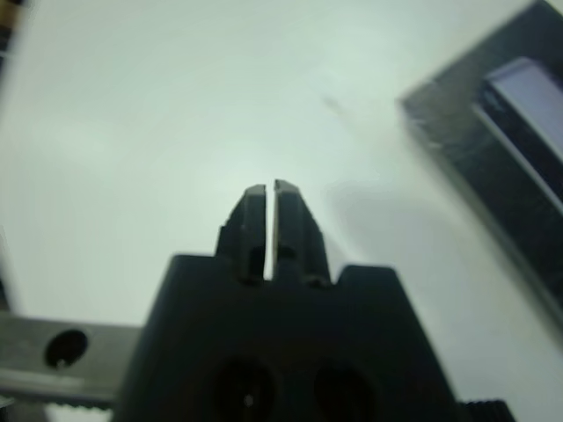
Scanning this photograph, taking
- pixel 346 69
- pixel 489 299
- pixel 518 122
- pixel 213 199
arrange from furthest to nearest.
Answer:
1. pixel 213 199
2. pixel 346 69
3. pixel 489 299
4. pixel 518 122

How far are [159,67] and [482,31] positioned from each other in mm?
212

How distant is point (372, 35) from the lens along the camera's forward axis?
128 mm

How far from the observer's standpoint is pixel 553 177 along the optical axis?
0.08m

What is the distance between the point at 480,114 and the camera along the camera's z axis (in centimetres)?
8.5

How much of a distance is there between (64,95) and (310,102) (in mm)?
305

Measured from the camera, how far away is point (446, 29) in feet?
0.36

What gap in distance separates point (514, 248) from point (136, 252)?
24.9 centimetres

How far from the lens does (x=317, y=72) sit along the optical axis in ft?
0.47

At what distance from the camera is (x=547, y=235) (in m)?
0.08

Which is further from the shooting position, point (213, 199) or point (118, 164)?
point (118, 164)

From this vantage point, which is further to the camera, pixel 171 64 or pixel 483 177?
pixel 171 64

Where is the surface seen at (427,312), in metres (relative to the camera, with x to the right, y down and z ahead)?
(0.072, 0.045, 0.117)

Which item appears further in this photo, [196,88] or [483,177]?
[196,88]

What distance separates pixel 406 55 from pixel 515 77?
2.03 inches

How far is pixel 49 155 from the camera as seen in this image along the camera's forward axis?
1.043 ft

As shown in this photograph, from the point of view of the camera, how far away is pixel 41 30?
0.32m

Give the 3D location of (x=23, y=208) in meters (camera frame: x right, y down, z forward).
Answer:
(-0.353, -0.005, 0.367)

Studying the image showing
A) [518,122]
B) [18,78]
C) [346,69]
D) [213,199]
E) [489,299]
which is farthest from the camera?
[18,78]

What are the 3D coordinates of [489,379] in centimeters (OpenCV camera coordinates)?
(9.4, 7.1, 10.6)

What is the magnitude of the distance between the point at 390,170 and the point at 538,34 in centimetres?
6.6

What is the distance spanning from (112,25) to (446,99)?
0.29 meters

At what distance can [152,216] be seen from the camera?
0.22 m
